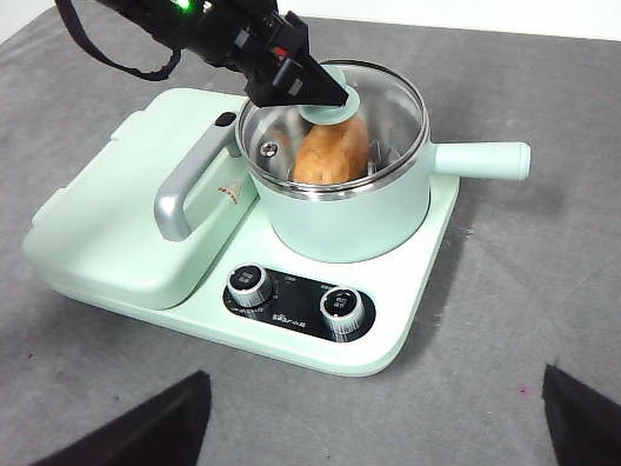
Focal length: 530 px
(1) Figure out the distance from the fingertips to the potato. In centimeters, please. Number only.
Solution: 33.0
